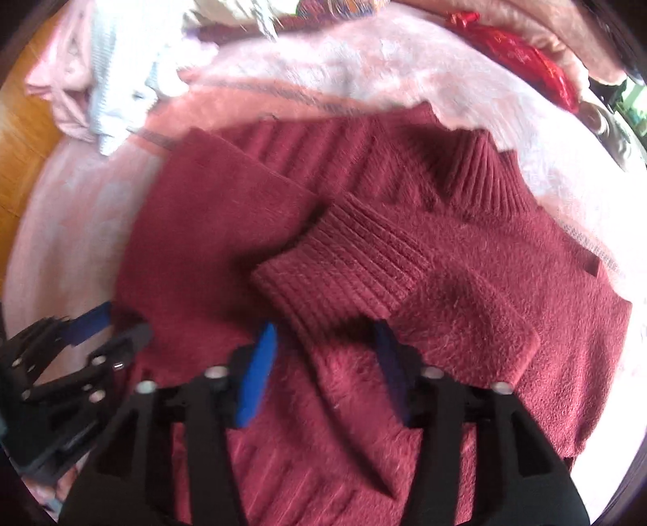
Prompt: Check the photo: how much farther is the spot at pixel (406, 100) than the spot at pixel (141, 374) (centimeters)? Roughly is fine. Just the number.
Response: 7

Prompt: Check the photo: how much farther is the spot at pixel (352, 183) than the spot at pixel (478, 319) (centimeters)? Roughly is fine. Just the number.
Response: 5

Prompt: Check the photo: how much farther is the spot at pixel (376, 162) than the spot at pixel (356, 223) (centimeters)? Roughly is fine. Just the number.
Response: 3

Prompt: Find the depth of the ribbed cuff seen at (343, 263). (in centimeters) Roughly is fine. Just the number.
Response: 13

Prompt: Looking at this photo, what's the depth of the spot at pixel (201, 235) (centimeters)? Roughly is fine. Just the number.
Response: 14

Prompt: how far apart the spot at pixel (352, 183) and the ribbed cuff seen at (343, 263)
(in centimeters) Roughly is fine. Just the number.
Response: 6

